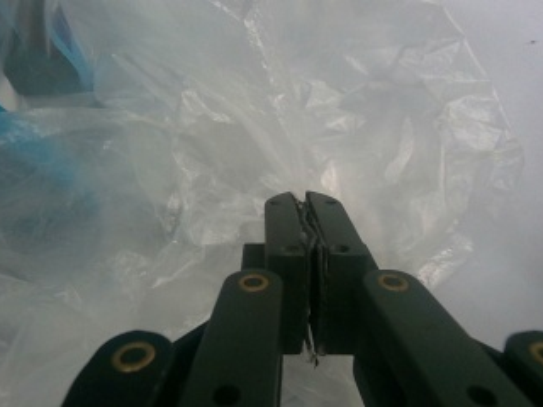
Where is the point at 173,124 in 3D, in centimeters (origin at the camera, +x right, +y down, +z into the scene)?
(-3.3, -2.7, 12.6)

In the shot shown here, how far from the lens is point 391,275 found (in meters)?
0.07

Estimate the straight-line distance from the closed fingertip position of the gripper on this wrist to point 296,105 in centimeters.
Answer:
5.0

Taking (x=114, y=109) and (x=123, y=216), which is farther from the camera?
(x=114, y=109)

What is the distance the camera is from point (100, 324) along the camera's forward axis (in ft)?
0.30

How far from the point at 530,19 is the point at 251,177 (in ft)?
0.55

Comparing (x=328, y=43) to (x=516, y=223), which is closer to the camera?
(x=516, y=223)

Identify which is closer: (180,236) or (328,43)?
(180,236)

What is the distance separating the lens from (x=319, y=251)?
0.261ft

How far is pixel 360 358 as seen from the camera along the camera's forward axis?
73 mm

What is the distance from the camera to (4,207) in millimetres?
104

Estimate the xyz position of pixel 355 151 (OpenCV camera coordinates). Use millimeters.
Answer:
(28, -17, 121)

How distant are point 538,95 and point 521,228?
69 millimetres

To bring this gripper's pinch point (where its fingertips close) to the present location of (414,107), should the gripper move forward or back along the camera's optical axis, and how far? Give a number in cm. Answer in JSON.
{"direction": "forward", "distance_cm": 2.3}

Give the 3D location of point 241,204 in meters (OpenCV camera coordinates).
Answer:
(-0.009, 0.000, 0.111)

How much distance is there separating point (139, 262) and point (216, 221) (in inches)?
0.93

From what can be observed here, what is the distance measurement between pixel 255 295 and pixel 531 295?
0.09 m

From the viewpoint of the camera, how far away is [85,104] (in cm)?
13.2

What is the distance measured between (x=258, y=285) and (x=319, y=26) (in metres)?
0.14

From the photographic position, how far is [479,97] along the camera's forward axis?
14.3 centimetres

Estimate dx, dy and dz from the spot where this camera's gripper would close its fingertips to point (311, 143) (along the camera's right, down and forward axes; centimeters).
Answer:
(0.5, -2.9, 1.2)

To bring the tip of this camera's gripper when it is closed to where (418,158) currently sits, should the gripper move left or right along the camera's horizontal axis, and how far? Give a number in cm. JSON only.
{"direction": "right", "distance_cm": 3.9}

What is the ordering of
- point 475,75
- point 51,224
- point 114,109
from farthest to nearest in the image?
point 475,75 > point 114,109 > point 51,224

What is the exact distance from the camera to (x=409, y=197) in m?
0.11

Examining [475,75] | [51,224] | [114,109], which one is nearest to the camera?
[51,224]

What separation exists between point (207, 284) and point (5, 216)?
2.39 inches

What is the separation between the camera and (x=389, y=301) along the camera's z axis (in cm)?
6.5
